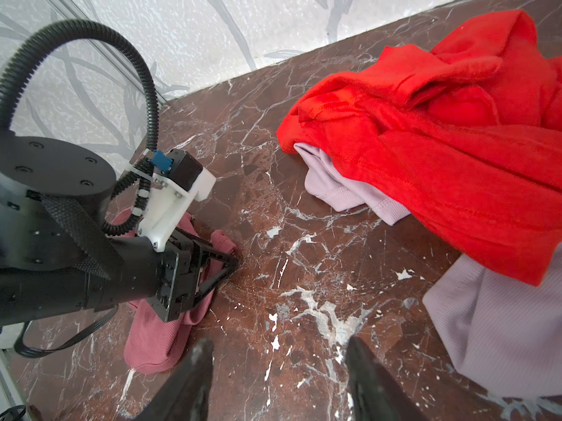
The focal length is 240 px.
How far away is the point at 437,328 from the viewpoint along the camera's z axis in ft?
0.618

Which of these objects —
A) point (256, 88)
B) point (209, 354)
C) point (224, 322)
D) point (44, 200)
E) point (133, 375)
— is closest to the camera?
point (209, 354)

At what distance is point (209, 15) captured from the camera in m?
0.519

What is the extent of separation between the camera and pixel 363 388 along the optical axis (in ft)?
0.252

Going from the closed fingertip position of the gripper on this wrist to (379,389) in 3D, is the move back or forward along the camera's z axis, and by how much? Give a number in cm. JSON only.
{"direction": "back", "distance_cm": 2.8}

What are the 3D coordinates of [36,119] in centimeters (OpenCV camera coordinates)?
(-59.1, -20.6, 56.1)

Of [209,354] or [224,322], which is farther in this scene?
[224,322]

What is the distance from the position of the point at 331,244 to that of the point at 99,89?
779 millimetres

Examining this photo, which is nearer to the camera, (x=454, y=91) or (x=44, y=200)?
(x=44, y=200)

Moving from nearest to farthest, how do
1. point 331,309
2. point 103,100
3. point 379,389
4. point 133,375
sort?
point 379,389 → point 331,309 → point 133,375 → point 103,100

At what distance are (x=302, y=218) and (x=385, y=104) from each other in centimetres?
15.5

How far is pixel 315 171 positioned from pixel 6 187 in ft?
0.856

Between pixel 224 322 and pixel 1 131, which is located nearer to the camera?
pixel 1 131

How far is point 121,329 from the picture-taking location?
364mm

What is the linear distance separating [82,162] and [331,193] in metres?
0.225

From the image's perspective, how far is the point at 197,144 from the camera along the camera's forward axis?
519 millimetres

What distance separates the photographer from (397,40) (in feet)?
1.222

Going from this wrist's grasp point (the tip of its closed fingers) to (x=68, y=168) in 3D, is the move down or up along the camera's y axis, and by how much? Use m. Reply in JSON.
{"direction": "up", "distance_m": 0.076}

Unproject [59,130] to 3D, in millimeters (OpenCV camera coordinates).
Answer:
(-567, -193, 596)

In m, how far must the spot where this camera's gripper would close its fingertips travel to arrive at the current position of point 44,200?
0.139

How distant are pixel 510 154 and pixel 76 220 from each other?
0.261 metres

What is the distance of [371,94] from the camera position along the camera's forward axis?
199 millimetres

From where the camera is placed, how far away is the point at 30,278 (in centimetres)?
15.5

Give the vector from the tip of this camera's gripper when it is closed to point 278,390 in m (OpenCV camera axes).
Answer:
(0.000, 0.110, 0.132)

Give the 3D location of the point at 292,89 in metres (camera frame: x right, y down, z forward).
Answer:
(0.020, -0.212, 0.446)

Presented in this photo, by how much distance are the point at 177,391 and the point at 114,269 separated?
0.140m

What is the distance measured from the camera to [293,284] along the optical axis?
0.880 ft
